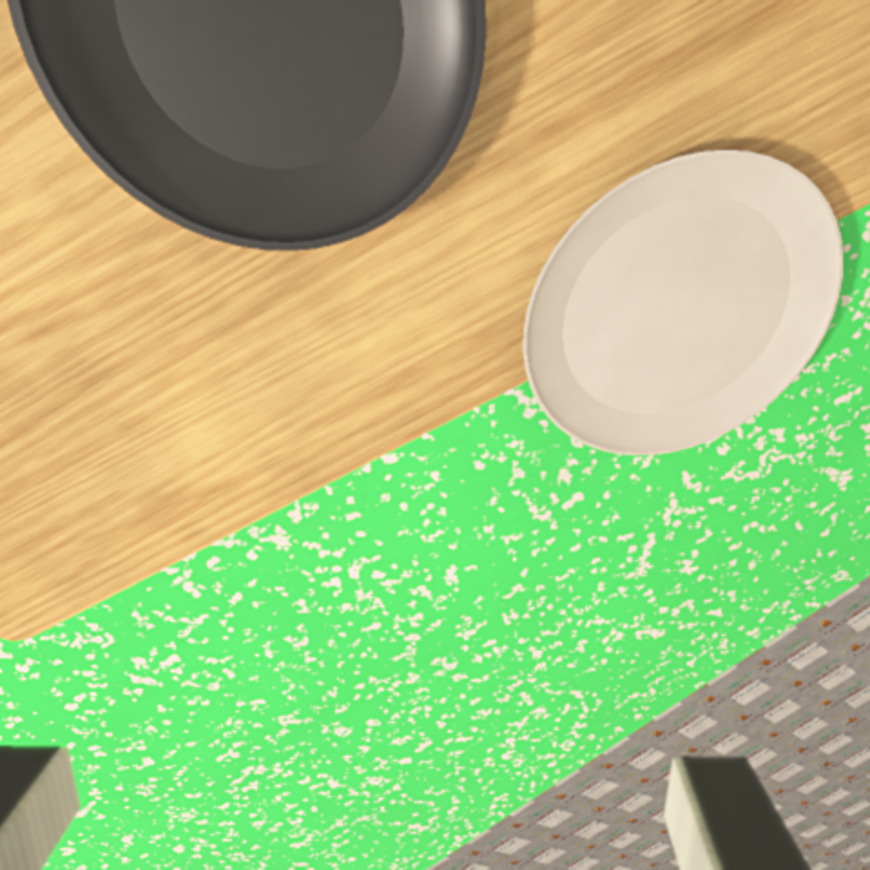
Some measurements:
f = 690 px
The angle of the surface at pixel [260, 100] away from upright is 90°.
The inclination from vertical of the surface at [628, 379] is 90°.
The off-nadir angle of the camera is 37°.
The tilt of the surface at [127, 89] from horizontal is 22°.
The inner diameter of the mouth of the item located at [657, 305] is 0.16 m.
